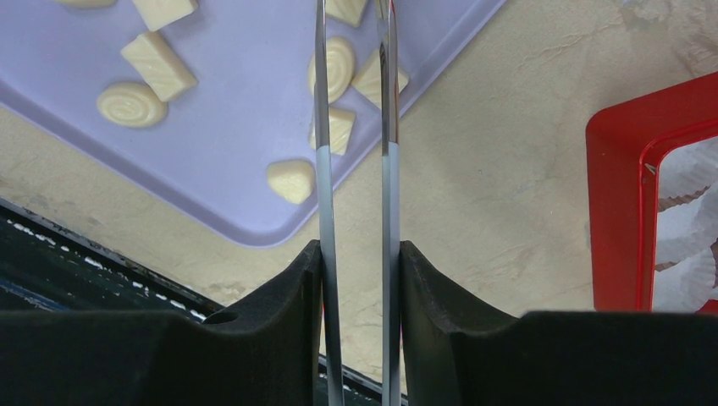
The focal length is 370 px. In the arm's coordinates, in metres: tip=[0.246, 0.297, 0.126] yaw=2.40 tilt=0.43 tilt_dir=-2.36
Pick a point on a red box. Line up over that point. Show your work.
Red box: pixel (666, 120)
Going straight down, the gripper lands at: (359, 162)
Gap right in the picture ≈ 0.173 m
Gap up in the picture ≈ 0.033 m
Picture right, in the arm's axes = (cos(yaw), sin(yaw)) = (cos(2.40), sin(2.40)) = (-0.737, 0.675)
Picture up, in the arm's axes = (-sin(yaw), cos(yaw)) = (-0.675, -0.737)
Move = gap right * picture right + gap up * picture up = 0.173 * (-0.737, 0.675) + 0.033 * (-0.675, -0.737) = (-0.150, 0.092) m
New position = tip + move = (0.246, 0.297) + (-0.150, 0.092) = (0.096, 0.389) m
Length of the move = sqrt((-0.150)^2 + 0.092^2) = 0.176 m
Already lined up (within 0.02 m)? 0.176 >= 0.02, so no
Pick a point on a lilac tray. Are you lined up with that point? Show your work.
Lilac tray: pixel (235, 126)
Going straight down, the gripper lands at: (359, 162)
Gap right in the picture ≈ -0.080 m
Gap up in the picture ≈ 0.022 m
Picture right, in the arm's axes = (cos(yaw), sin(yaw)) = (cos(2.40), sin(2.40)) = (-0.737, 0.675)
Picture up, in the arm's axes = (-sin(yaw), cos(yaw)) = (-0.675, -0.737)
Move = gap right * picture right + gap up * picture up = -0.080 * (-0.737, 0.675) + 0.022 * (-0.675, -0.737) = (0.044, -0.070) m
New position = tip + move = (0.246, 0.297) + (0.044, -0.070) = (0.290, 0.227) m
Length of the move = sqrt(0.044^2 + (-0.070)^2) = 0.083 m
Lined up (within 0.02 m)? 0.083 >= 0.02, so no
